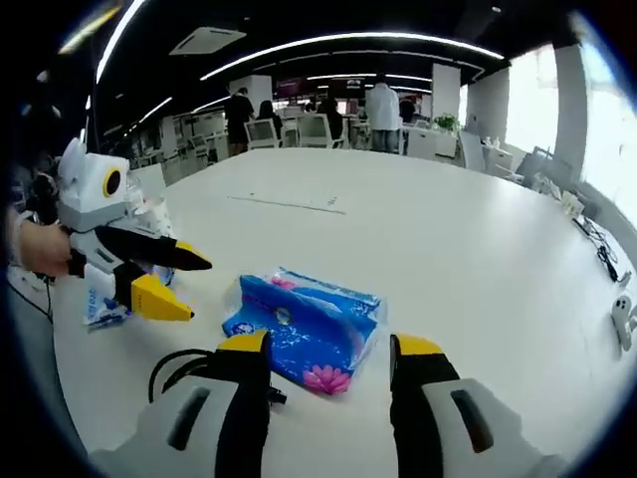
Prompt: Where along the depth axis is the surface at column 262, row 153, counting from the camera? Roughly is fine. Answer in a sentence.
Response: The surface at column 262, row 153 appears at a camera distance of 93 cm.

Prompt: Depth-wise, which is further back, the surface at column 209, row 290 or the surface at column 452, row 343? Answer in a sentence.
Response: Comparing the surface at column 209, row 290 with the surface at column 452, row 343, the object at greater depth is the surface at column 209, row 290.

Prompt: depth from camera for the surface at column 463, row 147
Roughly is fine. Answer in a sentence.
Response: In camera coordinates, the surface at column 463, row 147 has a depth of 85 cm.

Prompt: Distance of the surface at column 227, row 285 from the lens? Roughly is fine. Answer in a sentence.
Response: Relative to the camera, the surface at column 227, row 285 sits at a depth of 23 cm.

Prompt: The surface at column 418, row 137 vs the surface at column 239, row 268: is the first one nearer the camera?
Response: Nope.

